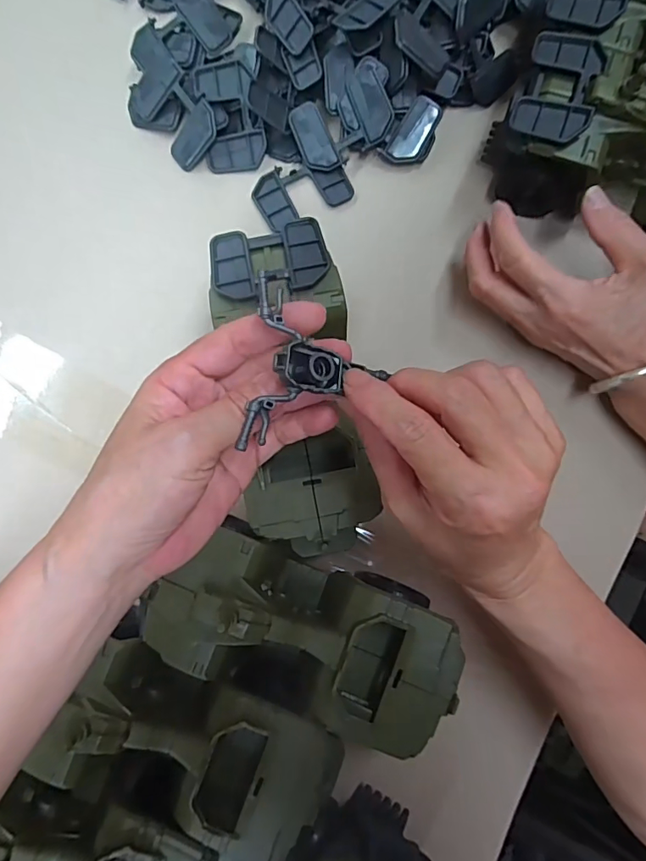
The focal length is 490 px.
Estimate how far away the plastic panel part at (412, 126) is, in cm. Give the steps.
Opposite edges: (438, 104), (394, 164)
True span ≈ 5.5 cm
Span in pixels = √((438 - 394)² + (164 - 104)²) = 74 px
Depth = focal length × true span / span in pixels = 490 × 5.5 / 74 = 36.4 cm
